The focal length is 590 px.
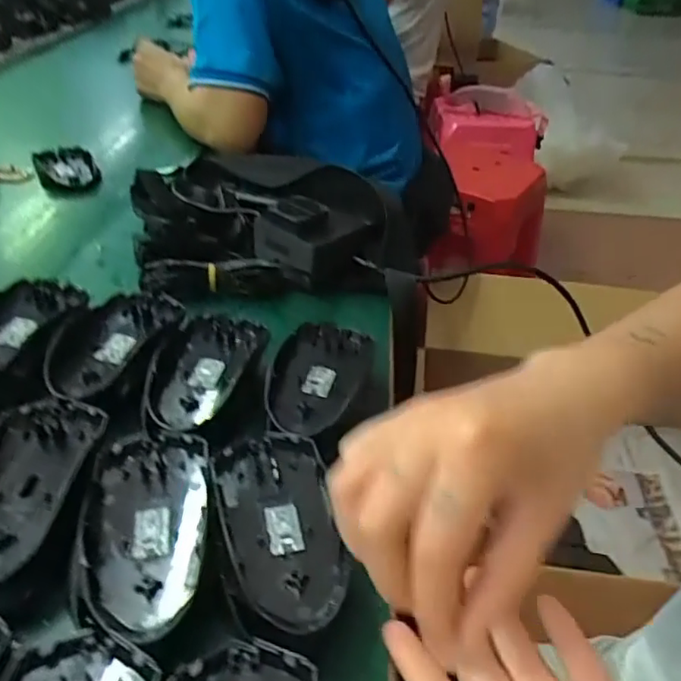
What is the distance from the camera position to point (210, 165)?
2.073ft

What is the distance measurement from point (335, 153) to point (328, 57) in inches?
6.73

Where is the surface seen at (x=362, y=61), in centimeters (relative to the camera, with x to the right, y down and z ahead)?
(3.1, -38.3, 81.1)

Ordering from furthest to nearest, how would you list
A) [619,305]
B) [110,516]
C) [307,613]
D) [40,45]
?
[40,45] > [619,305] > [110,516] > [307,613]

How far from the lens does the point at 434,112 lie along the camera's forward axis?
1929 mm

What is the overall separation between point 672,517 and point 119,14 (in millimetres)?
1506

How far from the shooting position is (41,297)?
0.441m

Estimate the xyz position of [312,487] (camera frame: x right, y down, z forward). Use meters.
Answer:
(-0.015, 0.082, 0.327)

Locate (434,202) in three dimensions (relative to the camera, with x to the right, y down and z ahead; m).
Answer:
(0.205, -0.299, 1.282)

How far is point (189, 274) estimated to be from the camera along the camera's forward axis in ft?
1.588

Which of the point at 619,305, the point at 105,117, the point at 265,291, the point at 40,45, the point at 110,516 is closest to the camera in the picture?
the point at 110,516

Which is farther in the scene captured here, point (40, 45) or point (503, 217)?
point (503, 217)

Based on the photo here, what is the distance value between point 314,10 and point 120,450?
2.127ft

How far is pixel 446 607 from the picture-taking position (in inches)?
8.22

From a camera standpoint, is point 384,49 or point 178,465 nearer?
point 178,465

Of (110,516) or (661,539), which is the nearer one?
(110,516)

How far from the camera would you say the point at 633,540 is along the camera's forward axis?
0.886 meters

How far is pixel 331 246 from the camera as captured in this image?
496mm

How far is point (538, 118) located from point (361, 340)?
178.4 cm

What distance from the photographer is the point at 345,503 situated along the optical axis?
22.7 cm

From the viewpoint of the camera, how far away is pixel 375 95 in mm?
859

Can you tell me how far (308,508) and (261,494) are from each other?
0.028 m

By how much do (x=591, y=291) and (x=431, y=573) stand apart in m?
1.006
